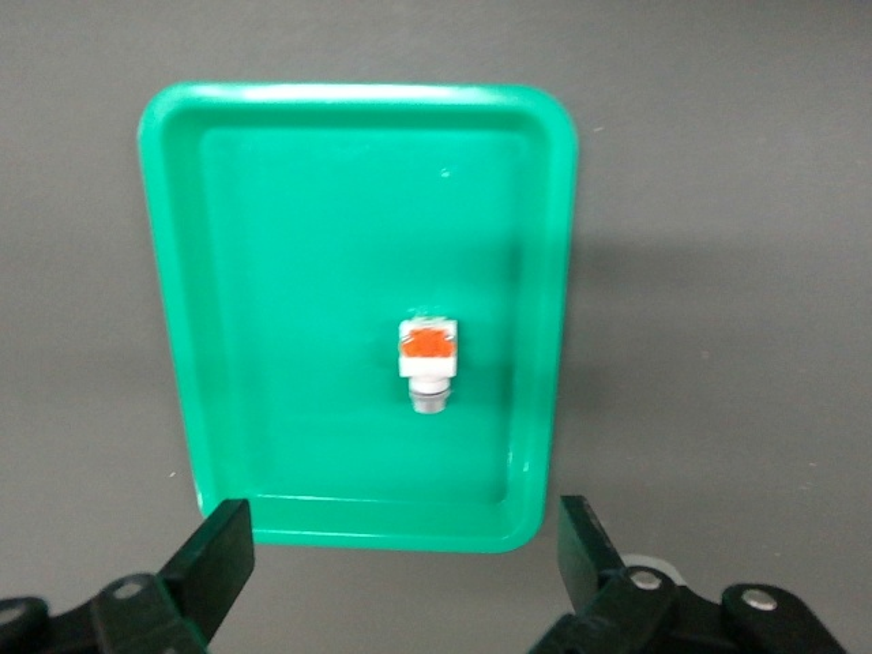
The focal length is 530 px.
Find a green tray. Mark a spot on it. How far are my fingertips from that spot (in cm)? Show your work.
Where the fingertips would meet: pixel (407, 532), depth ≈ 16.4 cm
Green tray: pixel (339, 205), depth ≈ 35.4 cm
Forward = object depth - fingertip depth = 35.4 - 16.4 = 19.0 cm
Right of the fingertips ≈ -5.7 cm
Down from the fingertips ≈ -14.8 cm
Total distance = sqrt(forward^2 + right^2 + down^2) = sqrt(19.0^2 + (-5.7)^2 + (-14.8)^2) = 24.7 cm
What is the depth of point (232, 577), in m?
0.14
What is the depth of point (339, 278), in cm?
37.1
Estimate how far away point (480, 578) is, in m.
0.46
